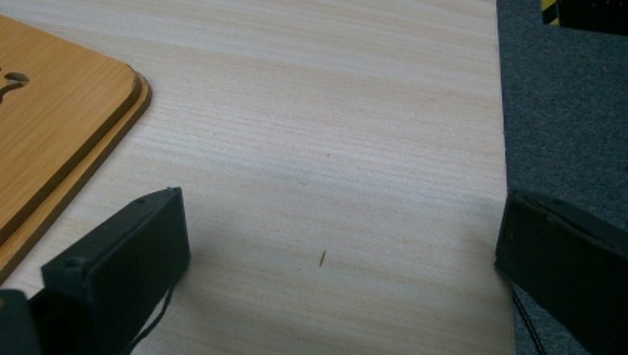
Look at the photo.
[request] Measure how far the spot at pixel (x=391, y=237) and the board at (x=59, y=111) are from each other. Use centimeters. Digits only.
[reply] 12
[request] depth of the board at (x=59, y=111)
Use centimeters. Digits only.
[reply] 11
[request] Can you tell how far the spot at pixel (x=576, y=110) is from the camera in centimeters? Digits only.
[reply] 93
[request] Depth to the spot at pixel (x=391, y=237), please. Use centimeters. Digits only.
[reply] 10
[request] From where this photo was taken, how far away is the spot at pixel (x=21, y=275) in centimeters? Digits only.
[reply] 10
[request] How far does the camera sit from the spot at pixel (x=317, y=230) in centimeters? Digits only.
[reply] 10
